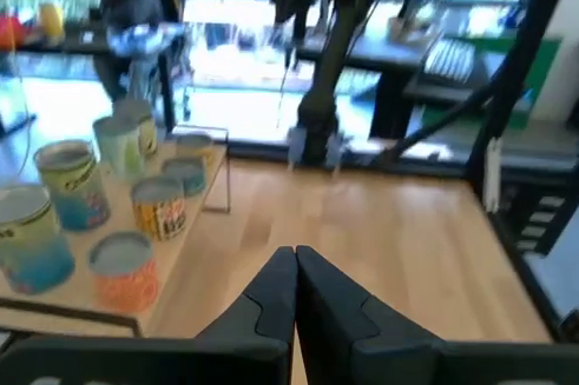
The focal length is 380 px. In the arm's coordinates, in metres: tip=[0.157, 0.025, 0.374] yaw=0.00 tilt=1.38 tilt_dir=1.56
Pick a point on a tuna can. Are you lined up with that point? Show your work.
Tuna can: pixel (123, 261)
Going straight down, the gripper lands: below the picture
Offset right in the picture ≈ -0.129 m
Offset up in the picture ≈ 0.196 m
Picture right, in the arm's axes = (cos(yaw), sin(yaw)) = (cos(0.00), sin(0.00)) = (1.000, 0.000)
Picture up, in the arm's axes = (-sin(yaw), cos(yaw)) = (0.000, 1.000)
Move = offset right × picture right + offset up × picture up = -0.129 × (1.000, 0.000) + 0.196 × (0.000, 1.000) = (-0.129, 0.196) m
Target = tip + move = (0.157, 0.025) + (-0.129, 0.196) = (0.028, 0.221) m
Length of the move = √((-0.129)² + 0.196²) = 0.235 m
Lined up (within 0.02 m)? 0.235 ≥ 0.02, so no
